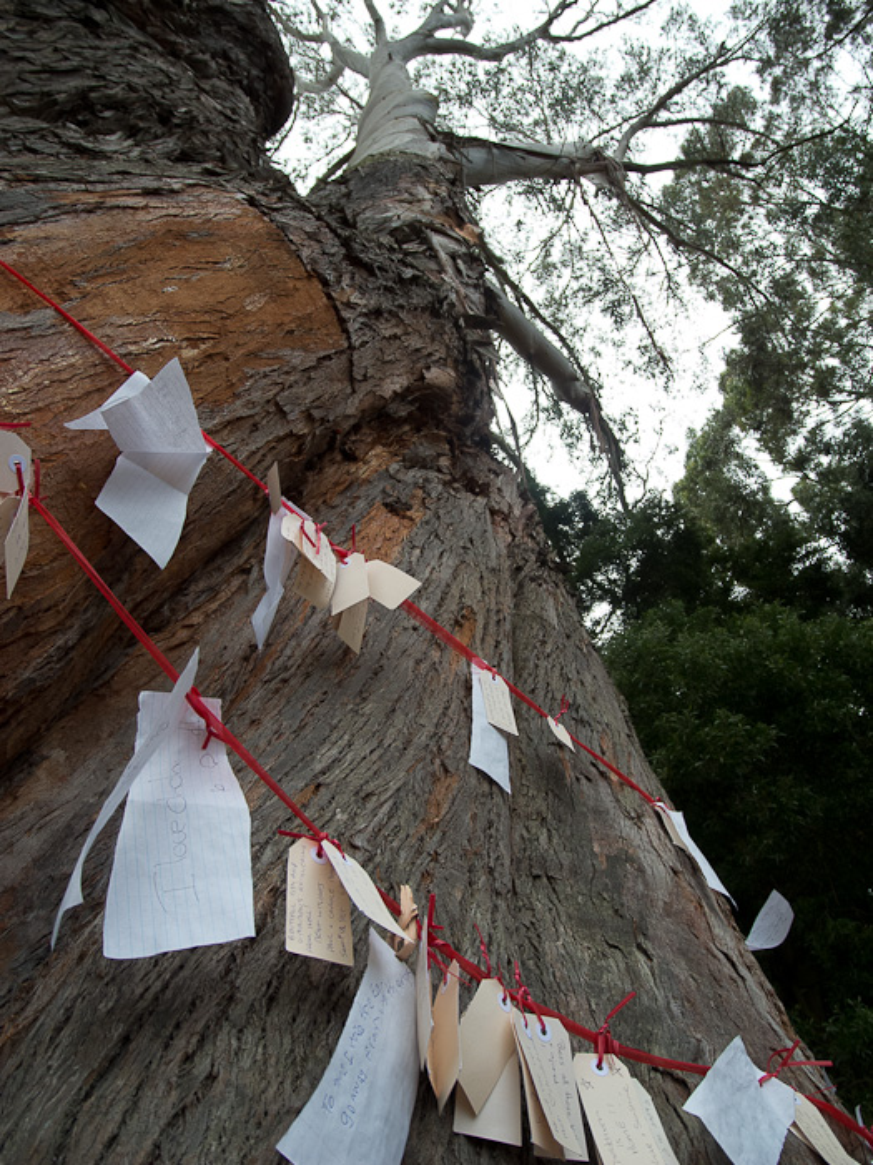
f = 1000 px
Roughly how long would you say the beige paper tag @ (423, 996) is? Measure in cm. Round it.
approximately 10 centimetres
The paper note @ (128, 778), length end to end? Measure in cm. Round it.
approximately 20 centimetres
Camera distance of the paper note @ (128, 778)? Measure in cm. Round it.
approximately 59 centimetres
